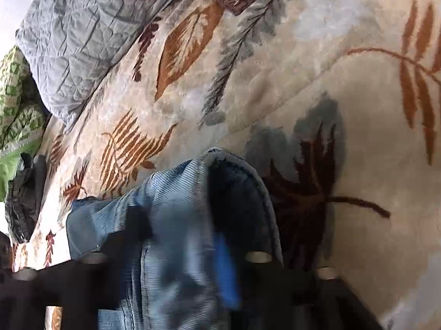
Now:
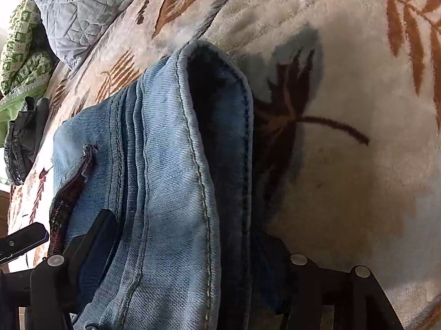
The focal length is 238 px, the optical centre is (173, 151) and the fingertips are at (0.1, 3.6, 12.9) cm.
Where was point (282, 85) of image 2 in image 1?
[308, 164]
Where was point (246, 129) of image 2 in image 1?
[269, 228]
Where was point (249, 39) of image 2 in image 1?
[268, 111]
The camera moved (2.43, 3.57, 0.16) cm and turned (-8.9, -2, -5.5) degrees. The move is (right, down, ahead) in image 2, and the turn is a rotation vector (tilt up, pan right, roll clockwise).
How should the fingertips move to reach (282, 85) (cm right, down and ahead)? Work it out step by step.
Same point in image 1: (308, 164)
Lens distortion: too large to triangulate
Depth by eye ≈ 12.8 cm
Right of the camera ≈ 6.5 cm
Down from the camera ≈ -4.0 cm
Offset = (right, down, depth) - fingertips = (6.5, -4.0, 12.8) - (0.1, 3.6, 12.9) = (6.4, -7.6, -0.1) cm
Between the fingers? no
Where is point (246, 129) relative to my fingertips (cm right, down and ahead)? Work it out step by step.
Same point in image 1: (269, 228)
Lens distortion: too large to triangulate
Depth by eye ≈ 11.0 cm
Right of the camera ≈ 3.5 cm
Down from the camera ≈ -1.1 cm
Offset = (right, down, depth) - fingertips = (3.5, -1.1, 11.0) - (0.1, 3.6, 12.9) = (3.4, -4.7, -1.9) cm
Between the fingers? no
